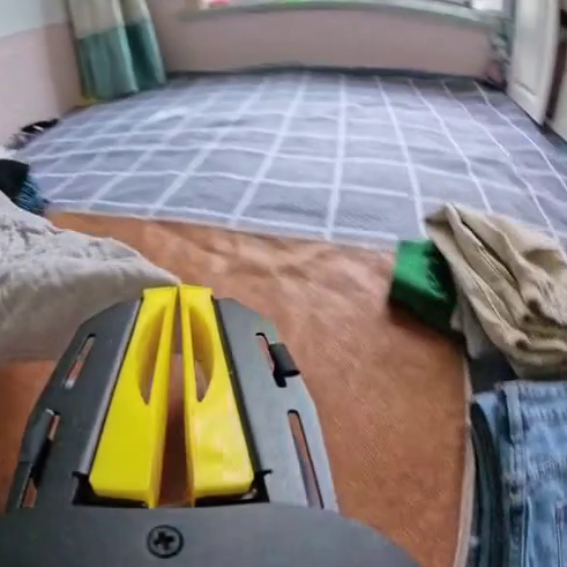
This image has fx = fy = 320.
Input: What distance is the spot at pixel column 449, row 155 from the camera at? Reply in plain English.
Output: The spot at pixel column 449, row 155 sits about 89.2 centimetres away.
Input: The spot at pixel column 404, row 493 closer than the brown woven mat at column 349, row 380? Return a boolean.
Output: true
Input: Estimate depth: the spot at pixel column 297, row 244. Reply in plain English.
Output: The spot at pixel column 297, row 244 sits about 60.0 centimetres away.
